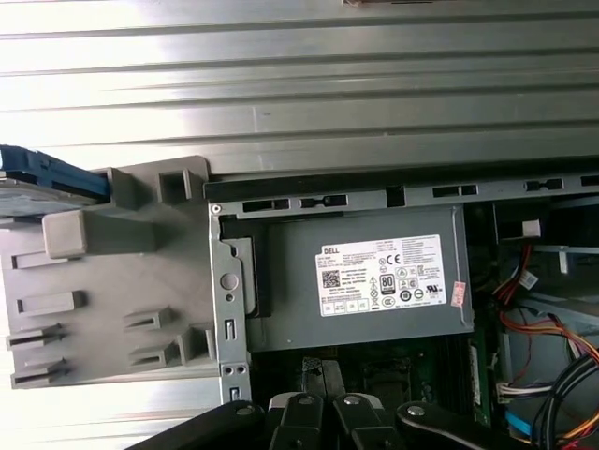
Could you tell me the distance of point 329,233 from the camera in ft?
0.73

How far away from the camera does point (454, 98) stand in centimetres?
38.8

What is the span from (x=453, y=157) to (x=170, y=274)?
0.31m

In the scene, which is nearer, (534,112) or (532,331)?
(532,331)

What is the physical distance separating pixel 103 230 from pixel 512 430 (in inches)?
15.23

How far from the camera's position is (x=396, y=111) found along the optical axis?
38.6 centimetres

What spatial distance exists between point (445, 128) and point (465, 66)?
7.2cm

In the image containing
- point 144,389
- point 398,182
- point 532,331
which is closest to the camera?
point 398,182

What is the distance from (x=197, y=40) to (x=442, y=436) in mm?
409

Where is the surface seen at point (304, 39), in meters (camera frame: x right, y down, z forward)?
(0.005, -0.199, 0.387)

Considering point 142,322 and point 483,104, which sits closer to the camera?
point 142,322

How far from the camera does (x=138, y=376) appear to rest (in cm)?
37.1

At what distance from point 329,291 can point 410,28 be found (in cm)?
31.6

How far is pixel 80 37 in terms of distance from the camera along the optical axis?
1.252ft

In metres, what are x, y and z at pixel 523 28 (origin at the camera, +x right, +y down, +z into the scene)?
(0.239, -0.215, 0.391)

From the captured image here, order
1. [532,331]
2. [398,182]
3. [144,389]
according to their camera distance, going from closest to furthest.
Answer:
[398,182], [532,331], [144,389]

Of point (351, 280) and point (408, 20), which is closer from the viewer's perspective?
point (351, 280)

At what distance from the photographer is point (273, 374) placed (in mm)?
354

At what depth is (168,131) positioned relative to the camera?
38.1 cm

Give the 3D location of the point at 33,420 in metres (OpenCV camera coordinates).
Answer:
(-0.268, 0.191, 0.368)

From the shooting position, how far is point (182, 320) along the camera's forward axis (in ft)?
1.21

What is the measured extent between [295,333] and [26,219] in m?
0.29

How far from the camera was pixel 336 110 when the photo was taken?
385 mm
